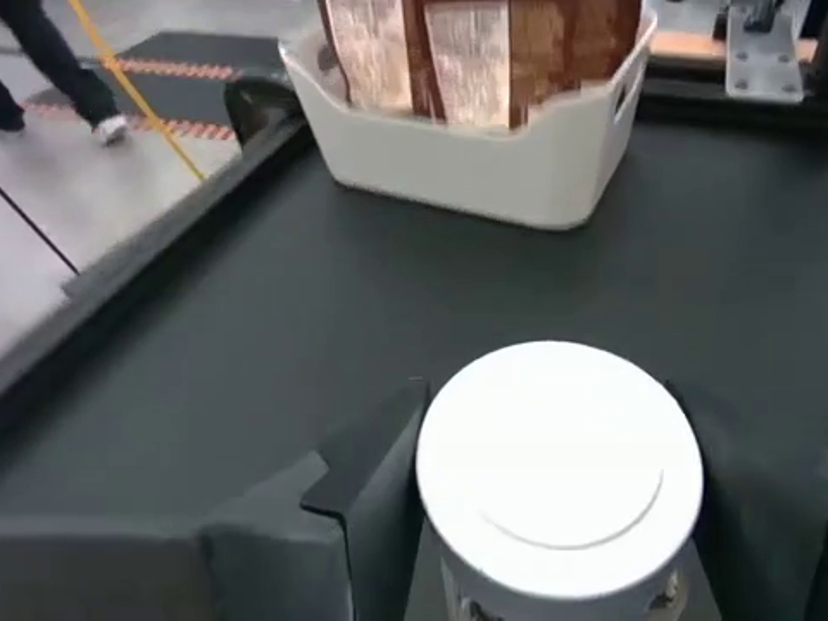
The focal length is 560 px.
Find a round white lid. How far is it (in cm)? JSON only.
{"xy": [558, 466], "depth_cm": 8.4}
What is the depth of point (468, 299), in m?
0.281
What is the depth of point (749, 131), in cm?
38.3
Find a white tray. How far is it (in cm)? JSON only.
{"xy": [523, 178], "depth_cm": 29.6}
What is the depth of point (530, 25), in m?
0.266
